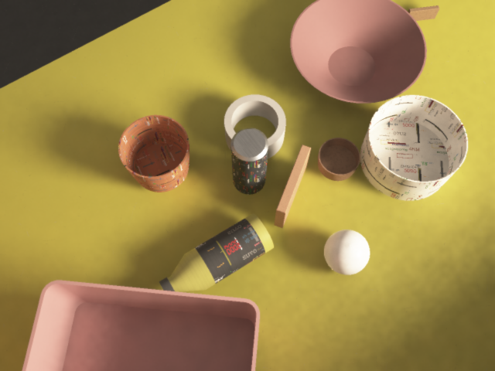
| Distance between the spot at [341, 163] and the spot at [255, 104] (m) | 0.172 |
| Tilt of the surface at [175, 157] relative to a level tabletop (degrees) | 0 |
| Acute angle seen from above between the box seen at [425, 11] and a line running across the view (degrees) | 9 |
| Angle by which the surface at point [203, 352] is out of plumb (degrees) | 90 |
